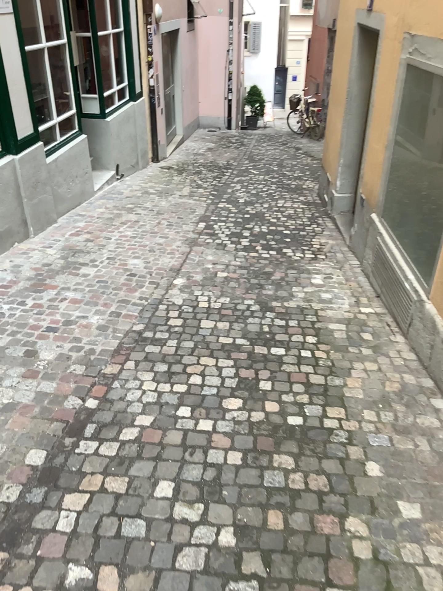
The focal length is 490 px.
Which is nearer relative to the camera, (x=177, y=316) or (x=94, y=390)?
(x=94, y=390)

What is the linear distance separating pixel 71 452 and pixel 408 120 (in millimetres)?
2910

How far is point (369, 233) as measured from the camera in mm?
4230

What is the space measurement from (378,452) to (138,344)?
1567mm

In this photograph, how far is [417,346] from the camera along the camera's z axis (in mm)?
3100

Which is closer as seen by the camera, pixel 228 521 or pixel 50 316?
pixel 228 521

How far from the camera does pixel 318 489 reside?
2.06 metres

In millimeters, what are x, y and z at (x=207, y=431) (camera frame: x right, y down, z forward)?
(-63, 690, 2375)

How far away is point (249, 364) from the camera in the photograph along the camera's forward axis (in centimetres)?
294

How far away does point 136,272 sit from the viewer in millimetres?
4105

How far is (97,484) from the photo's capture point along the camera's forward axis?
2.05m

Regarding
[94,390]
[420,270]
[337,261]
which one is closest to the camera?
[94,390]

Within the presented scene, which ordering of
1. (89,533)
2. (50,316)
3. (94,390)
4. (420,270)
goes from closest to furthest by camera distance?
(89,533) < (94,390) < (420,270) < (50,316)

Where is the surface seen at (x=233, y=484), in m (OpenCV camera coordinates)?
(0.05, 0.83, 2.07)

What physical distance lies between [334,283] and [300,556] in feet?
8.53

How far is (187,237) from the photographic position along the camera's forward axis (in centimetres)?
486

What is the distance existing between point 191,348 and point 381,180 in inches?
87.4

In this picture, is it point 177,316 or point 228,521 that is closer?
point 228,521

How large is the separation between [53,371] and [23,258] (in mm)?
1862

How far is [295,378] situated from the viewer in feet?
9.23

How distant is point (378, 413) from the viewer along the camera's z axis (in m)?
2.54

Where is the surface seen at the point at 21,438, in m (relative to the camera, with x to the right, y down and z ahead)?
(-0.93, 0.70, 2.29)

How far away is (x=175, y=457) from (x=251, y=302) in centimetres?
170
